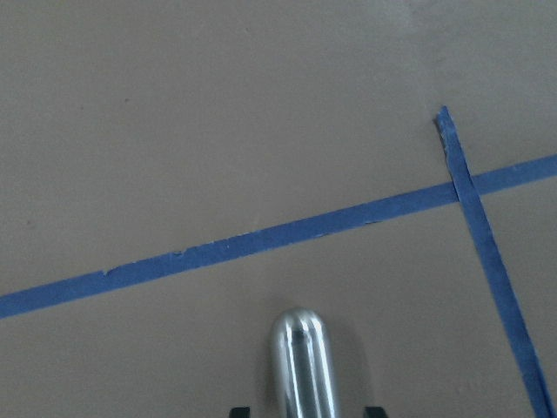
From where this photo was taken, how far away is point x=298, y=17?
1. 20 cm 2. 93 cm 3. 44 cm 4. 199 cm
1
How far is point x=358, y=333 from where the picture was taken?
1. 25 cm 2. 18 cm 3. 35 cm
2
depth of point x=126, y=374
1. 31 cm 2. 17 cm
2
